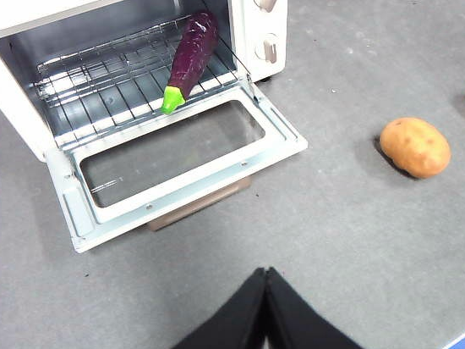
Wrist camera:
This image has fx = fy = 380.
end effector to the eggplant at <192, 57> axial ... 39.8 centimeters.
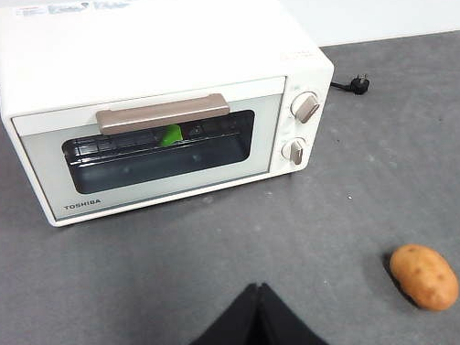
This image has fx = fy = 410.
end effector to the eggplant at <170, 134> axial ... 38.8 centimeters.
